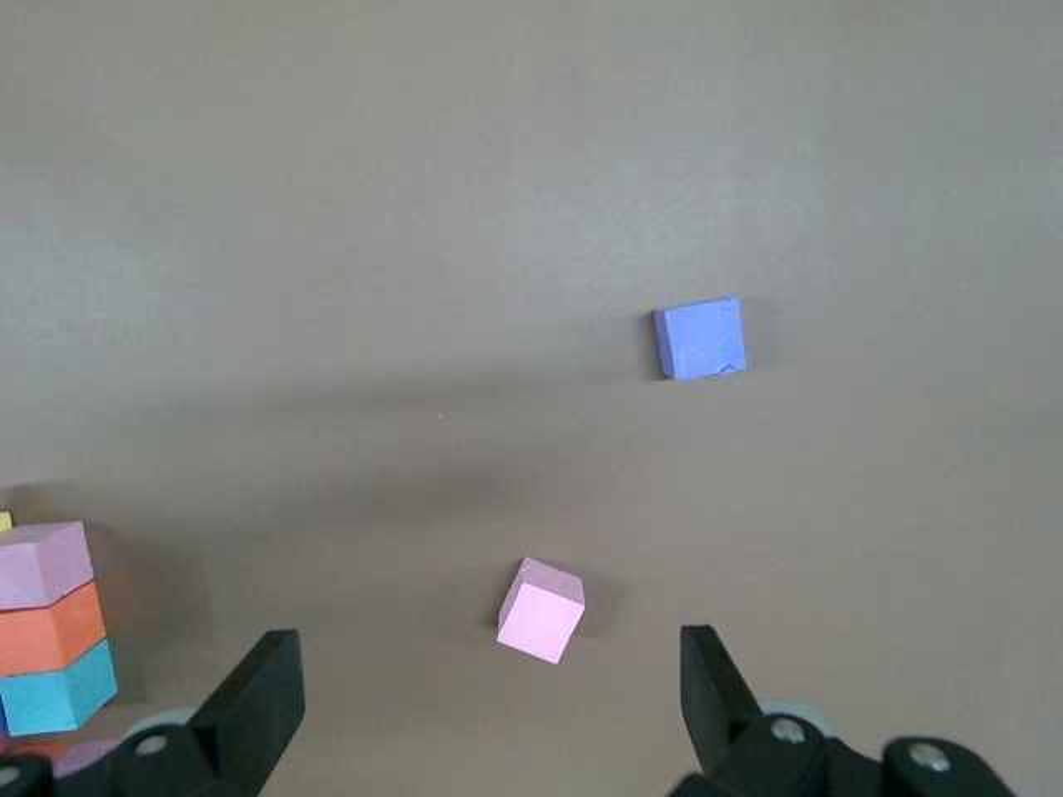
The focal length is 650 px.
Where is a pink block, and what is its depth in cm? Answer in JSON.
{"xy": [540, 613], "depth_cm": 56.2}
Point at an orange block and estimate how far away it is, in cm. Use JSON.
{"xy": [50, 638], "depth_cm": 57.4}
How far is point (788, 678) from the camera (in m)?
0.633
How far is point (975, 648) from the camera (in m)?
0.626
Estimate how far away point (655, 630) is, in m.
0.627
